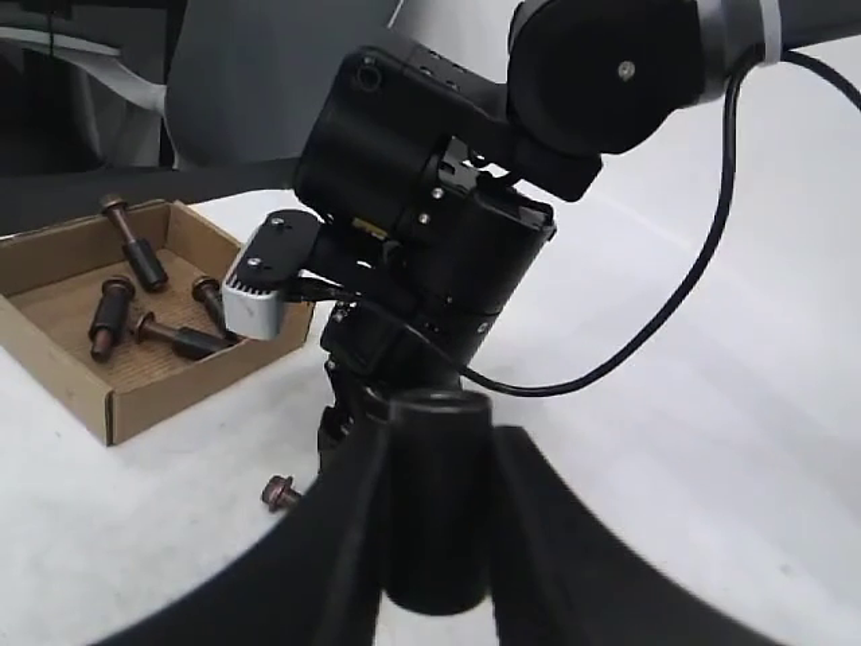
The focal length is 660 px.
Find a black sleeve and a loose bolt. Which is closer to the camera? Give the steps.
Black sleeve: at (433, 540), depth: about 10.3 cm
Loose bolt: at (280, 494), depth: about 34.9 cm
Compare the depths: 10.3 < 34.9
Closer: black sleeve
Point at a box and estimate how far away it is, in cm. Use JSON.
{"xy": [81, 384], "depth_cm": 35.0}
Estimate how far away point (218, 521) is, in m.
0.34
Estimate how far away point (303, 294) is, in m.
0.30
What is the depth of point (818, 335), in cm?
68.8
